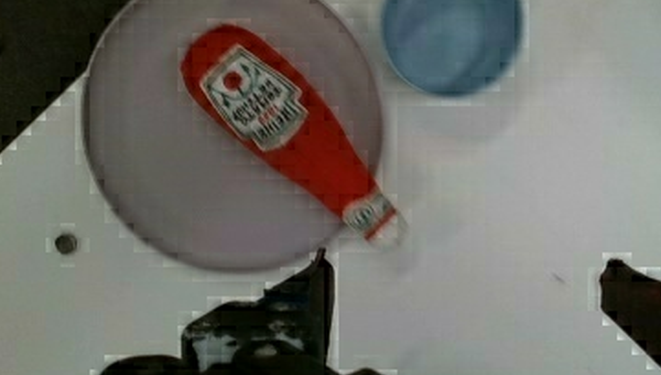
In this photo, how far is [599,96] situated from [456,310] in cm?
20.9

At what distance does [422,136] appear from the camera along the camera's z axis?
451 millimetres

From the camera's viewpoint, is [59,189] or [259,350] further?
[59,189]

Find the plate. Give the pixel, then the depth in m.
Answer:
(151,207), 0.437 m

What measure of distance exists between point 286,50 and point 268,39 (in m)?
0.016

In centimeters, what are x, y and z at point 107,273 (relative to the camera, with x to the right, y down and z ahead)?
(-17.2, 6.6, 44.8)

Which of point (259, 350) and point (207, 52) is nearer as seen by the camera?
point (259, 350)

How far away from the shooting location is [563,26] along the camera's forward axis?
454mm

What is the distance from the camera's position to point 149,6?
1.385 ft

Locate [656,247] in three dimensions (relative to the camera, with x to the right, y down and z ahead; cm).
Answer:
(26.3, 4.9, 44.9)

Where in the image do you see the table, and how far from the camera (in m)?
[526,198], 0.450 m

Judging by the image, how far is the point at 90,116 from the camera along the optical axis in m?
0.429

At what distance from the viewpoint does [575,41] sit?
1.488ft

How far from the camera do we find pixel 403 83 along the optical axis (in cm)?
45.1

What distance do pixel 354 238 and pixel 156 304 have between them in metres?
0.161

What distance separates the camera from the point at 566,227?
450 millimetres

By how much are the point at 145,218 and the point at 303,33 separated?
0.185 meters

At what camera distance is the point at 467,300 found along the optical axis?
44.8 cm
